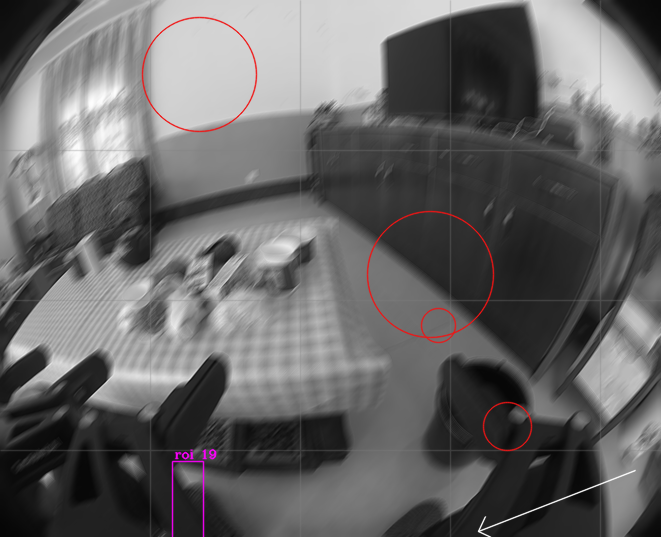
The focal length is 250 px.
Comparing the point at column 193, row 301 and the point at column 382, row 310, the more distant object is the point at column 382, row 310.
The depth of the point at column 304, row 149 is 102 inches.
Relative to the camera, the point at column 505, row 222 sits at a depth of 27 inches.
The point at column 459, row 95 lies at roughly 36 inches from the camera.
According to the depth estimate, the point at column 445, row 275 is 43 inches from the camera.
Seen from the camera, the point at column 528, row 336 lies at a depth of 27 inches.
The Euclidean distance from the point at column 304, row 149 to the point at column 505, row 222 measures 98 inches.
